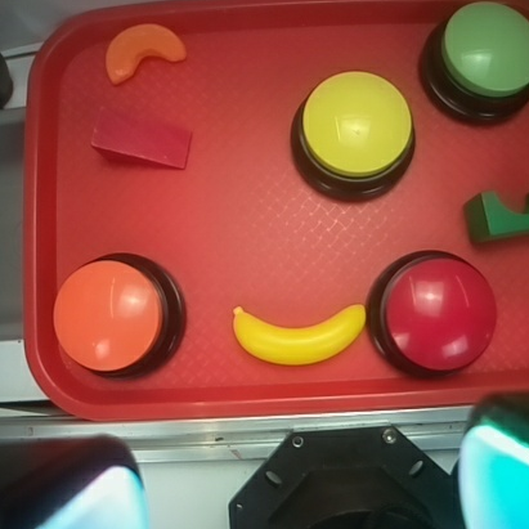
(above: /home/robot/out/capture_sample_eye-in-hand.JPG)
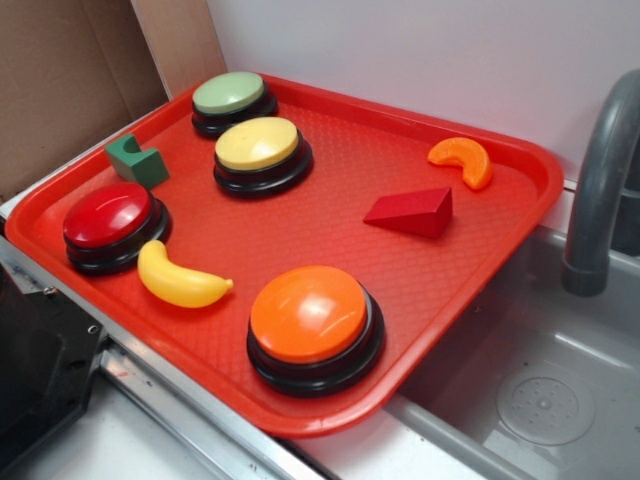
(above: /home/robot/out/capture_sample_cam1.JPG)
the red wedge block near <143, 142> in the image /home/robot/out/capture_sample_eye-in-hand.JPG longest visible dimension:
6.6 cm
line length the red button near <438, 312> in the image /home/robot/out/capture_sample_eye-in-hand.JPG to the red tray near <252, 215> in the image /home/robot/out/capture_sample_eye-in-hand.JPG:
14.2 cm
